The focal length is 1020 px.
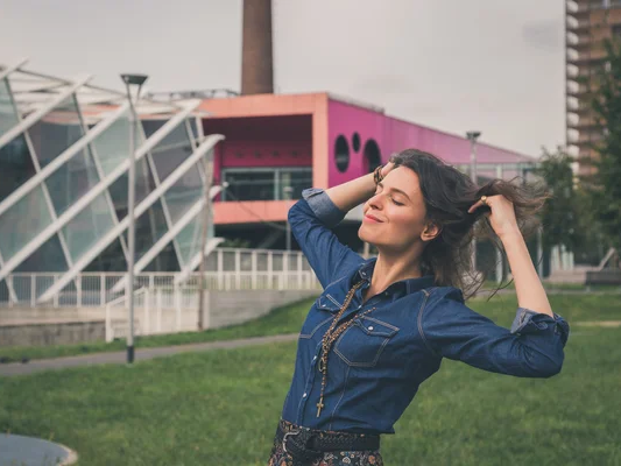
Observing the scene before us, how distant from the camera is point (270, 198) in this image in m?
55.7

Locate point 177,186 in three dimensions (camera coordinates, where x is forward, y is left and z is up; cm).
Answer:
(3929, 513, 178)

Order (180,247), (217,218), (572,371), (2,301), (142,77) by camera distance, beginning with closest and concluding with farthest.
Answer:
(572,371) < (142,77) < (2,301) < (180,247) < (217,218)

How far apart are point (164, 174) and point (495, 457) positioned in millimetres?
31422

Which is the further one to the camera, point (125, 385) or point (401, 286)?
point (125, 385)

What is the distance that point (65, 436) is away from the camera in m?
10.0

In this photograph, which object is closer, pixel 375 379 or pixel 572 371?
pixel 375 379

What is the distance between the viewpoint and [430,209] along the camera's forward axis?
11.0ft

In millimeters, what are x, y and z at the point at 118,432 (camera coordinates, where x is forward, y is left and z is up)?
(10320, 1951, -2027)

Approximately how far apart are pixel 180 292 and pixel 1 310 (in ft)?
18.0

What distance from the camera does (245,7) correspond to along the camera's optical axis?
63.2 metres

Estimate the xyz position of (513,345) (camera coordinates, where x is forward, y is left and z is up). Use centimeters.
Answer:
(296, -59, -33)

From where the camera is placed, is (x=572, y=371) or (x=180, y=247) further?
(x=180, y=247)

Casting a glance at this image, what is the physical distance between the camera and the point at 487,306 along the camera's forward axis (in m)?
34.0

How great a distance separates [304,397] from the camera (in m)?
3.29

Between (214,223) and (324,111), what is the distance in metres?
8.17

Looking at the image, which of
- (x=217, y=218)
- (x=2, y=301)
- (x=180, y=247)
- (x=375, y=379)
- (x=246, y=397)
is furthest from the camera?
(x=217, y=218)

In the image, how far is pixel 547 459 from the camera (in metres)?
8.52

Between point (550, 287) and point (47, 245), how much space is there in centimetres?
2847

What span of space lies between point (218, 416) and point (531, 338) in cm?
879

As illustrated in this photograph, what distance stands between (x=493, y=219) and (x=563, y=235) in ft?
165

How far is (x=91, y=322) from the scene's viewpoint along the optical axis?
96.9 feet

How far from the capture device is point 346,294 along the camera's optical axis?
11.4ft
